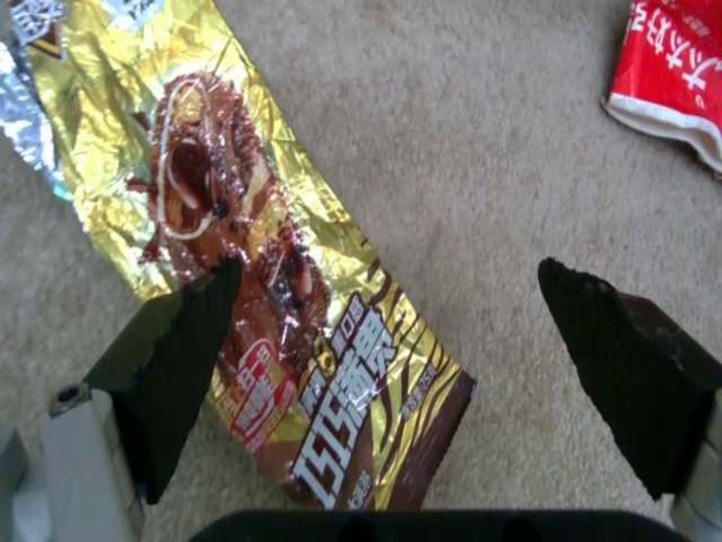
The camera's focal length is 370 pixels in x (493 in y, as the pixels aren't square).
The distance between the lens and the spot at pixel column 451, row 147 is 18.3 cm.
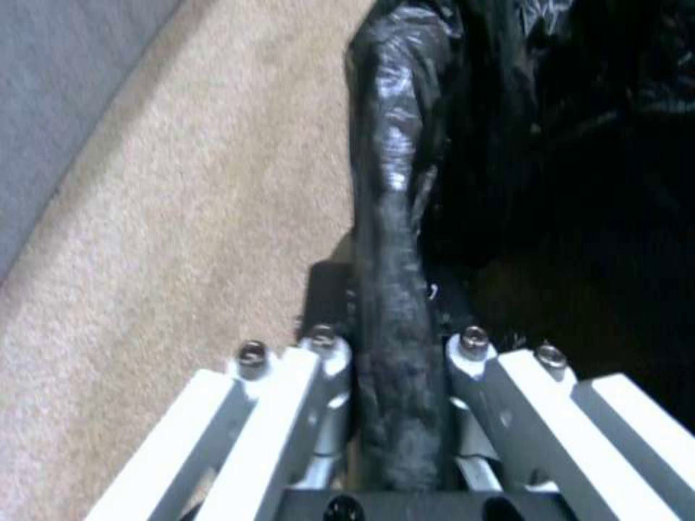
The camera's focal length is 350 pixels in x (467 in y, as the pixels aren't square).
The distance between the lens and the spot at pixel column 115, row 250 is 36.2 cm.
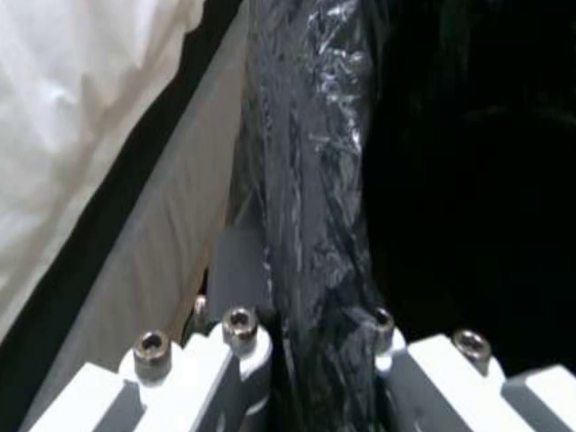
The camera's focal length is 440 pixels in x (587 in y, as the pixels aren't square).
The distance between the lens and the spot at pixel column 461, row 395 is 7.8 cm.
